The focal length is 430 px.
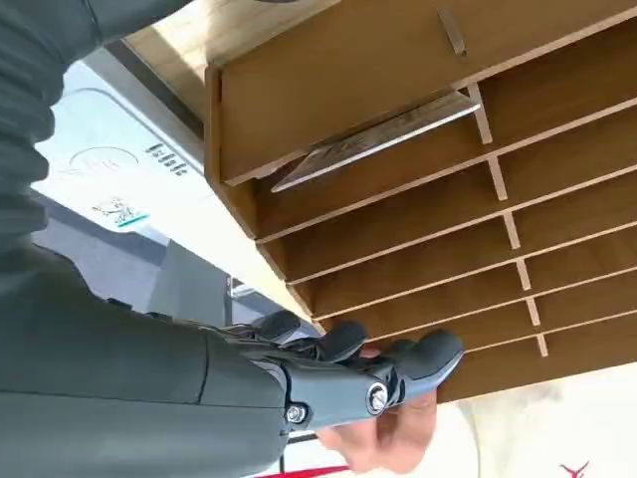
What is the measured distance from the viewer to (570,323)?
202mm

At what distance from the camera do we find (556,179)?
161 millimetres

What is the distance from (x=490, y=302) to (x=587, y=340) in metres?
0.067

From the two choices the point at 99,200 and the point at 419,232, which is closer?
the point at 419,232

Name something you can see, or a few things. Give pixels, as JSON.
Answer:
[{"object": "card", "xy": [377, 139]}]

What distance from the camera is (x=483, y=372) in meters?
0.234

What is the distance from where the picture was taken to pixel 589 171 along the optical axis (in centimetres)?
15.7

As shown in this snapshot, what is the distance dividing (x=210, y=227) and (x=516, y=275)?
0.687ft

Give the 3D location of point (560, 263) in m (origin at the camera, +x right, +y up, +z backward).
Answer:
(0.112, -0.011, -0.195)

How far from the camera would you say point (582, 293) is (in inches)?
8.06

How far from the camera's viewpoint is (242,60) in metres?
0.198

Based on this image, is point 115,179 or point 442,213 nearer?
point 442,213

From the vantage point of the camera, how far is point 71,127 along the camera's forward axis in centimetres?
18.8

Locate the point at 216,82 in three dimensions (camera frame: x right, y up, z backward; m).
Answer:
(-0.045, 0.070, -0.194)

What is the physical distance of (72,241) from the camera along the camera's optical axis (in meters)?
1.634

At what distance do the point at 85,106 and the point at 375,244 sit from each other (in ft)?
0.436

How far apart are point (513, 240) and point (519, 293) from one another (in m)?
0.033
